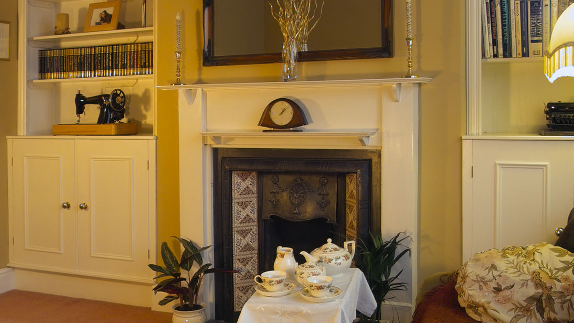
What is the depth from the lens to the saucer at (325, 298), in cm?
213.8
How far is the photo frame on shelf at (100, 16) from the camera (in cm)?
402.0
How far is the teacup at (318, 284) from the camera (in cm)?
211.5
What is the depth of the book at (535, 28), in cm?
295.9
